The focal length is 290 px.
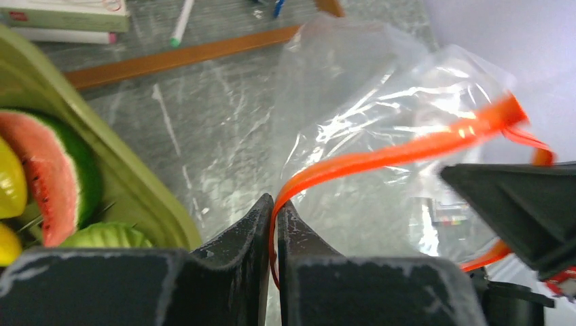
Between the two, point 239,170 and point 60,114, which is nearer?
point 60,114

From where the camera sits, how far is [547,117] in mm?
567

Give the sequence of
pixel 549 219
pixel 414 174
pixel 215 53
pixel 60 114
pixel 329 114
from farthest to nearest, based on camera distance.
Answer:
pixel 414 174 → pixel 329 114 → pixel 215 53 → pixel 60 114 → pixel 549 219

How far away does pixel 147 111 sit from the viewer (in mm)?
372

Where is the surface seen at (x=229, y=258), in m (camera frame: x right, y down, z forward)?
(-0.014, 0.023, 0.072)

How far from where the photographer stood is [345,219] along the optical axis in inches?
18.26

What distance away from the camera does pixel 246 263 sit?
0.07m

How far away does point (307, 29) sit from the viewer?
0.50m

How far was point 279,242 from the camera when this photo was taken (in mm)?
87

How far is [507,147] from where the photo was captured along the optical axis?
2.087 feet

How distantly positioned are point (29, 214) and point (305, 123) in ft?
1.17

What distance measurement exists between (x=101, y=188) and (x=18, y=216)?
0.07m

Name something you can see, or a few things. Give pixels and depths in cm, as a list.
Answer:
- glossy toy food (58, 170): 27.0 cm

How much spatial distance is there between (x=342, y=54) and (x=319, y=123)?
150 millimetres

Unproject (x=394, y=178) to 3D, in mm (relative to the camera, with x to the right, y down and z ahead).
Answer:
(192, 24, 525)

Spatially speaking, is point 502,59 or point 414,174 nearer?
point 414,174

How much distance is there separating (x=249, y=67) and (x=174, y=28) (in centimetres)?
11.5

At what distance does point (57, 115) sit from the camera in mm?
280
